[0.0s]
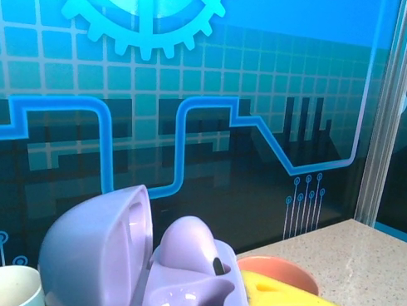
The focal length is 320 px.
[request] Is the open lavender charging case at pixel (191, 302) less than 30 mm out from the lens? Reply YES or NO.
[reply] NO
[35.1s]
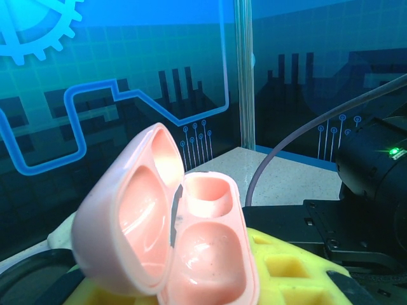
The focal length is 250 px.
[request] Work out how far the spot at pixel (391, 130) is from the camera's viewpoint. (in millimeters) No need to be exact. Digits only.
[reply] 137
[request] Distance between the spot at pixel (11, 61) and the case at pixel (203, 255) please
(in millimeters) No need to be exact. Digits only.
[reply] 526
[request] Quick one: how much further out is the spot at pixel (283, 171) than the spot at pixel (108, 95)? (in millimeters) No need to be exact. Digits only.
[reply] 130
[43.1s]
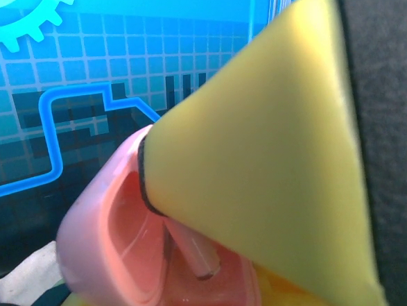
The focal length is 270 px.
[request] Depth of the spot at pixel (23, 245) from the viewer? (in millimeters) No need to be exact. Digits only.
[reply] 452
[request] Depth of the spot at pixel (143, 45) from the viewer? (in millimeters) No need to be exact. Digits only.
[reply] 491
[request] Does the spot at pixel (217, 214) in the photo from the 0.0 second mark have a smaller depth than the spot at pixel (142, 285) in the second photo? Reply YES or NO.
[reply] NO
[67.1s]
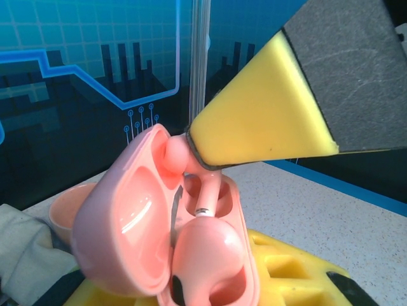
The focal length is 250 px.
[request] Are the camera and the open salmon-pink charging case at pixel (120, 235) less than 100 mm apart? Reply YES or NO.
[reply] YES
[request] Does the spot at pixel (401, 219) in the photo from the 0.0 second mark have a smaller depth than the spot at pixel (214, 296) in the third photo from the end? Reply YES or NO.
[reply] NO
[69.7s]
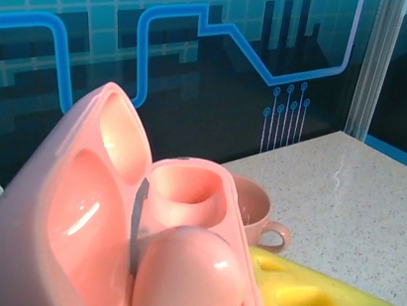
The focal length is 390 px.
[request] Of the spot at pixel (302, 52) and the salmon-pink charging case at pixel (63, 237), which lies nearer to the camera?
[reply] salmon-pink charging case at pixel (63, 237)
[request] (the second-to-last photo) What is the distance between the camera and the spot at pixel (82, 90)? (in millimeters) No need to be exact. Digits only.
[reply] 527
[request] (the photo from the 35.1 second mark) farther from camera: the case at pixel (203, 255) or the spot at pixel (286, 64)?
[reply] spot at pixel (286, 64)
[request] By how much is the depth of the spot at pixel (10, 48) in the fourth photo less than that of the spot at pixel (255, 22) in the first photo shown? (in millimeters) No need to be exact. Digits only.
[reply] 125
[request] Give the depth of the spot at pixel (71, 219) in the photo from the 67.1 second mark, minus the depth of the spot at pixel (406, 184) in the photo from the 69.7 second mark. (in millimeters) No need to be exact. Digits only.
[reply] -300
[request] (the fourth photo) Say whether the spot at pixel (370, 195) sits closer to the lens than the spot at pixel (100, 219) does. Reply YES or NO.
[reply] NO
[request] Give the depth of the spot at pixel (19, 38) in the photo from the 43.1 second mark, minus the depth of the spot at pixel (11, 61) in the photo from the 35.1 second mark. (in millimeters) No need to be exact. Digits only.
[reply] -57
